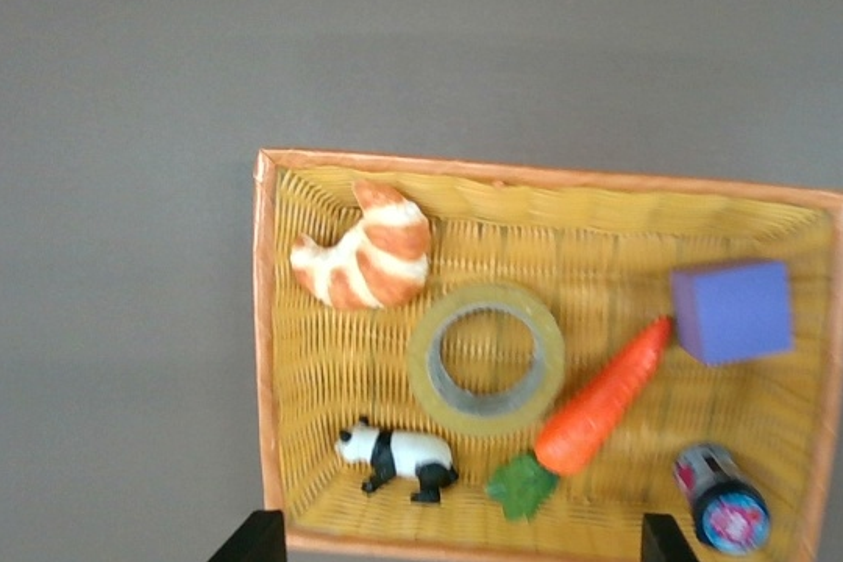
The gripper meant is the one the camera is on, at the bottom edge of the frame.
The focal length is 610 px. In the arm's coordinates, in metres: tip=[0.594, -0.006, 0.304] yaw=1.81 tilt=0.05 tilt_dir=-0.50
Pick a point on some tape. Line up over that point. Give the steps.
Tape: pixel (487, 359)
Going straight down, the gripper lands at: (502, 349)
Offset right in the image ≈ -0.011 m
Offset up in the image ≈ -0.009 m
Image right, in the arm's axes = (cos(yaw), sin(yaw)) = (cos(1.81), sin(1.81)) = (-0.237, 0.972)
Image up, in the arm's axes = (-sin(yaw), cos(yaw)) = (-0.972, -0.237)
Move = offset right × image right + offset up × image up = -0.011 × (-0.237, 0.972) + (-0.009) × (-0.972, -0.237) = (0.011, -0.009) m
New position = tip + move = (0.594, -0.006) + (0.011, -0.009) = (0.605, -0.015) m
Length of the move = √(0.011² + (-0.009)²) = 0.014 m
Already lined up (within 0.02 m)? 0.014 < 0.02, so yes
